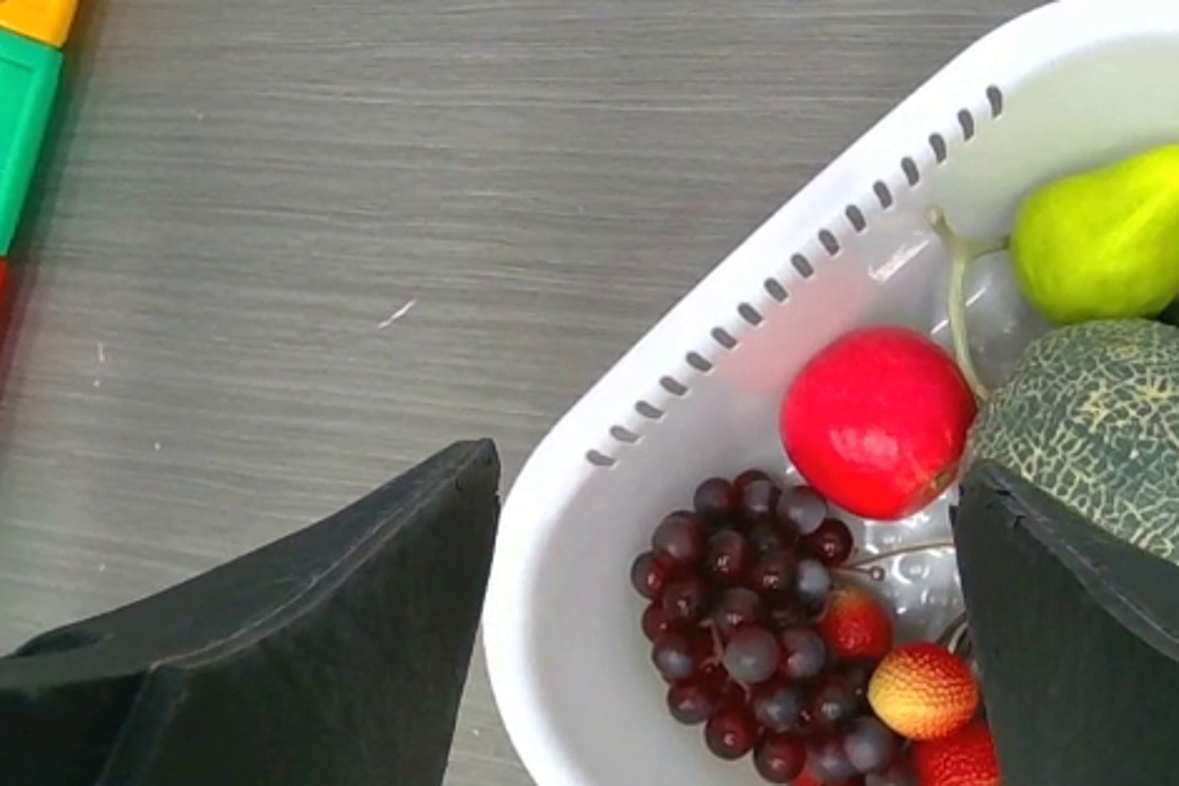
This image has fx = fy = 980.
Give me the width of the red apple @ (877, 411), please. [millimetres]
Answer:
75 mm.
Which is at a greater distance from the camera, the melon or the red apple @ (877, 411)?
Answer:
The red apple.
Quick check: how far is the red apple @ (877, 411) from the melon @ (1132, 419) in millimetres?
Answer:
98 mm.
